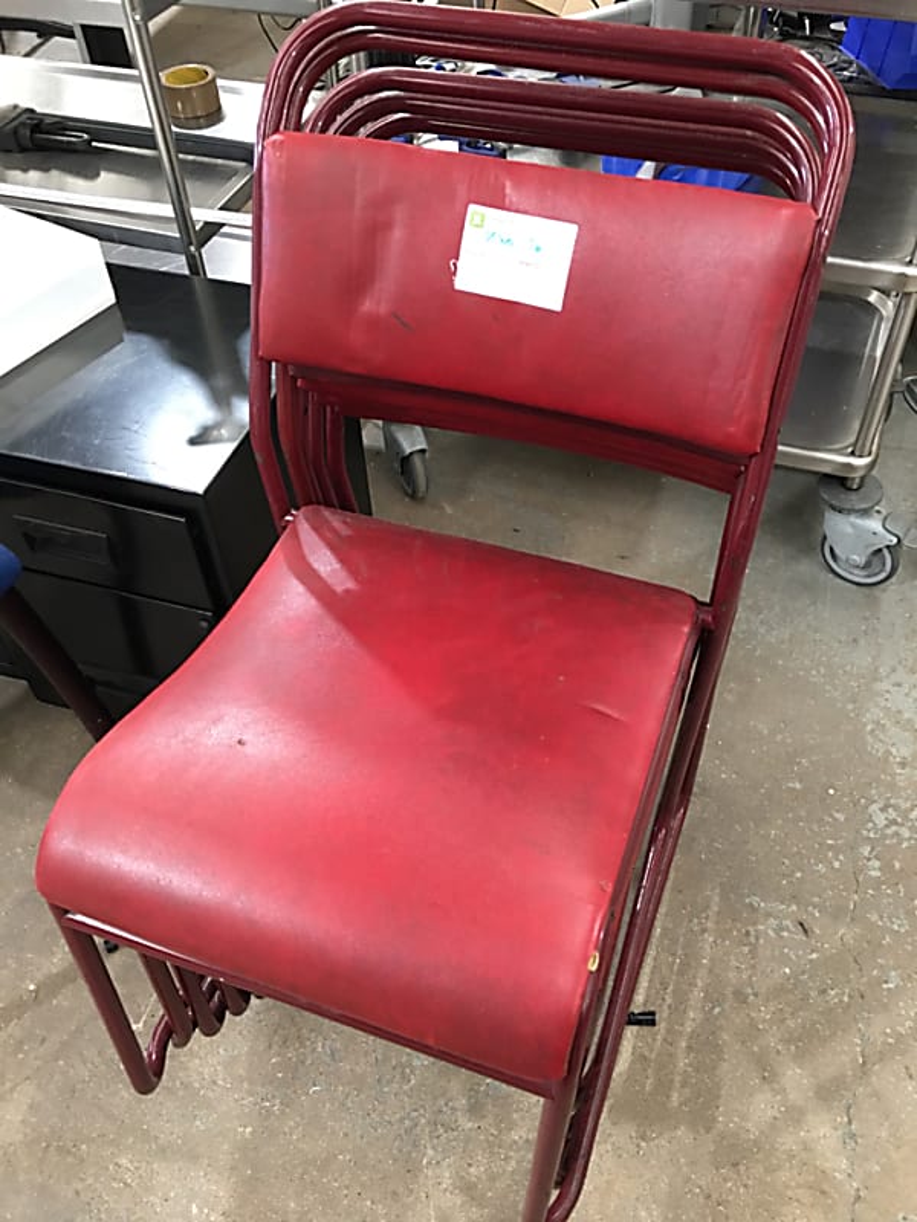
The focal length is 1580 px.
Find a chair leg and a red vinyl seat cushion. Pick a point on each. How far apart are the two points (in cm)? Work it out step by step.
Chair leg: pixel (109, 1005), depth ~ 131.0 cm
Red vinyl seat cushion: pixel (390, 787), depth ~ 119.0 cm
Gap across the image ~ 30.7 cm
Depth gap = 131.0 - 119.0 = 12.0 cm
Straight-line distance = sqrt(gap across the image**2 + depth gap**2) = sqrt(30.7**2 + 12.0**2) = 33.0 cm
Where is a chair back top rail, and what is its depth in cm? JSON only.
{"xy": [554, 124], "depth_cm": 126.7}
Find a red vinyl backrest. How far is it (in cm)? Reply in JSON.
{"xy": [618, 294], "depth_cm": 122.7}
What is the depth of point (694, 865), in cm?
166.5
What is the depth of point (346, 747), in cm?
121.8
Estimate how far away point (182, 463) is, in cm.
150.0
